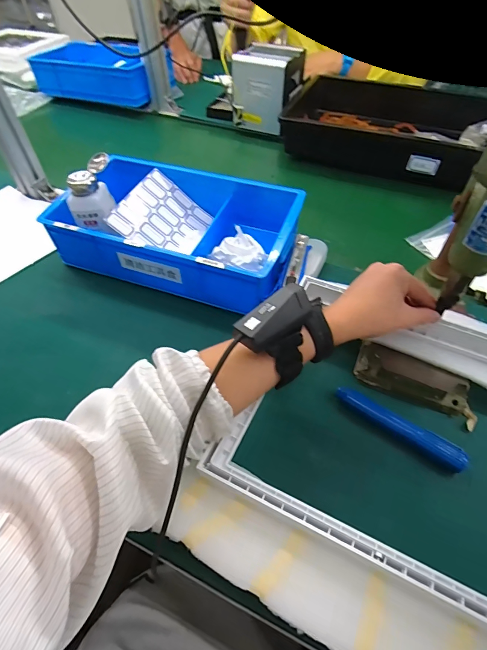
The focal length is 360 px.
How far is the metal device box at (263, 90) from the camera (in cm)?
81.3
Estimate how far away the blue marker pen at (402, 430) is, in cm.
40.1
